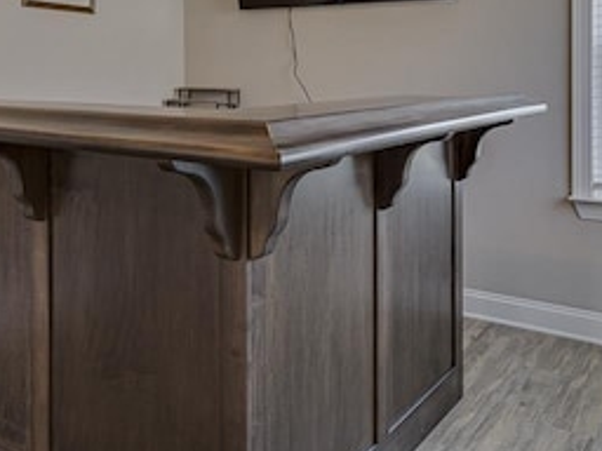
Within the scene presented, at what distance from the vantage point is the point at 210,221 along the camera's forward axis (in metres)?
1.42

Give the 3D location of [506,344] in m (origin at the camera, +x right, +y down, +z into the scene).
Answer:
(0.86, 0.48, 3.19)

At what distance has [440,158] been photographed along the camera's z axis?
2.30 meters

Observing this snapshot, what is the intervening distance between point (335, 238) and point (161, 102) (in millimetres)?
2593

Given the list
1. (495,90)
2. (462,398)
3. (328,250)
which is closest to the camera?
(328,250)

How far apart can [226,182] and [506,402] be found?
1.67 m

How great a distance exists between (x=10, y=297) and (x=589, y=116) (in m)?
2.37

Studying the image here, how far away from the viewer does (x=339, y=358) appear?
1.85 m

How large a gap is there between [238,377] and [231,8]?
115 inches

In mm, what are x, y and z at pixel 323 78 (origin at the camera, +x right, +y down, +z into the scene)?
(115, -774, 3763)

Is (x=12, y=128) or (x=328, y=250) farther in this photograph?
(x=328, y=250)

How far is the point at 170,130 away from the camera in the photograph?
1211 millimetres

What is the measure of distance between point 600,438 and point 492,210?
1.22 m

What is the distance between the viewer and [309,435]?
176cm

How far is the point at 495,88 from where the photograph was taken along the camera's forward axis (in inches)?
130

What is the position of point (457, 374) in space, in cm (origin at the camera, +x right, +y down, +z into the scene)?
(53, 50, 260)

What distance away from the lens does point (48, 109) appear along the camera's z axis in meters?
1.43

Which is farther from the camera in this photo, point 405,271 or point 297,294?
point 405,271

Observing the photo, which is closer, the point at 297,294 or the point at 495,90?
the point at 297,294

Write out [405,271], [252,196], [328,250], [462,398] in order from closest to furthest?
[252,196]
[328,250]
[405,271]
[462,398]

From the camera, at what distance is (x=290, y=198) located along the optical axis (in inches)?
57.1

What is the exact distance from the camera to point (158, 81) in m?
4.05

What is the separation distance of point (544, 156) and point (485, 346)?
0.86 metres
